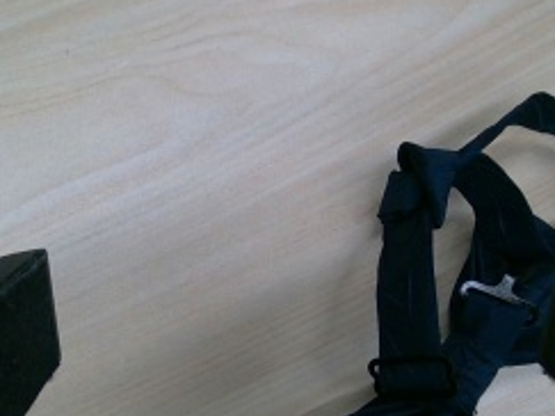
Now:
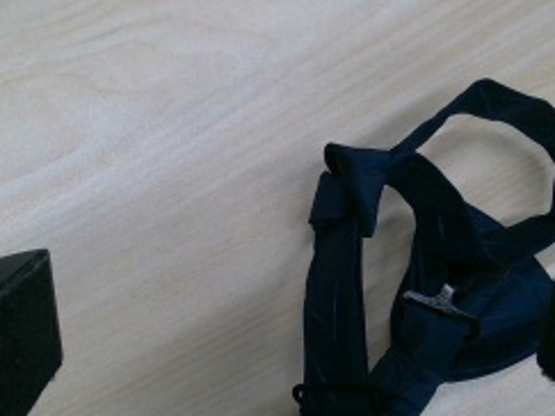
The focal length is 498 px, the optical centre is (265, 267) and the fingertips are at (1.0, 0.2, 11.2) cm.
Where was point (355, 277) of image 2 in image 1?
[428, 263]
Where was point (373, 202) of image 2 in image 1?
[443, 196]
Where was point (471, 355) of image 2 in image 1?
[530, 341]
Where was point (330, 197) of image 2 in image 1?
[400, 192]
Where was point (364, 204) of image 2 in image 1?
[436, 197]
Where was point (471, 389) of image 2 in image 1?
[529, 374]
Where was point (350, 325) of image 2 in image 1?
[425, 305]
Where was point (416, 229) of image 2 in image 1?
[476, 227]
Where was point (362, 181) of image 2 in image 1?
[434, 177]
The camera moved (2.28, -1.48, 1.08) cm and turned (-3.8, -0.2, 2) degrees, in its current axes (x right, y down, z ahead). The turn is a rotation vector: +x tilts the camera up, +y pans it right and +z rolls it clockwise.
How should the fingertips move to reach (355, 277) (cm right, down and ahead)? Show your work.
Same point in image 1: (428, 263)
Lens distortion: small
With the camera's turn undone = (428, 263) rotated by (3.8, 0.2, -2) degrees = (430, 224)
Disparity in x = 430 - 355 = 75 px
Pixels from centre = 430 - 265 = 165 px
Depth = (focal length * move right - pixels from centre * move ahead) / disparity = (498 * 2.28 - 165 * 1.08) / 75 = (1135.44 - 178.2) / 75 = 957.24 / 75 = 12.8 cm
Right of the camera = (x - centre x) * depth / focal length = (355 - 265) * 12.8 / 498 = 2.3 cm
Down from the camera = (y - centre y) * depth / focal length = (277 - 267) * 12.8 / 498 = 0.3 cm
From the fingertips = (right, down, depth) - fingertips = (2.3, 0.3, 12.8) - (1.0, 0.2, 11.2) = (1.3, 0.1, 1.6) cm
Is that point where the fingertips would close? no
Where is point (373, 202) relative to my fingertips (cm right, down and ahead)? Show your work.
Same point in image 1: (443, 196)
Lens distortion: small
With the camera's turn undone = (443, 196) rotated by (3.8, 0.2, -2) degrees = (444, 156)
Disparity in x = 444 - 373 = 71 px
Pixels from centre = 444 - 265 = 179 px
Depth = (focal length * move right - pixels from centre * move ahead) / disparity = (498 * 2.28 - 179 * 1.08) / 71 = (1135.44 - 193.32) / 71 = 942.12 / 71 = 13.3 cm
Right of the camera = (x - centre x) * depth / focal length = (373 - 265) * 13.3 / 498 = 2.9 cm
Down from the camera = (y - centre y) * depth / focal length = (202 - 267) * 13.3 / 498 = -1.7 cm
From the fingertips = (right, down, depth) - fingertips = (2.9, -1.7, 13.3) - (1.0, 0.2, 11.2) = (1.9, -1.9, 2.1) cm
Is that point where the fingertips would close? no
